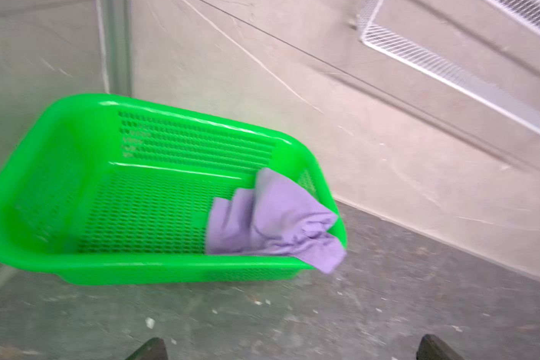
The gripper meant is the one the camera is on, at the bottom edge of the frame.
Input: Report the distance the green basket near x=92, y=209 lies ahead of the fingertips along the gripper's heading.
Output: 9.8 inches.
Input: Where is the green basket left-right relative to the gripper fingers, and how far?
Output: 10.4 inches left.
Input: Give the lateral move that would center the gripper on the lavender cloth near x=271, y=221.
Output: 1.0 inches left.
Input: Project the fingertip-to-lavender cloth vector onto the approach axis: how long is it?
Output: 10.1 inches.
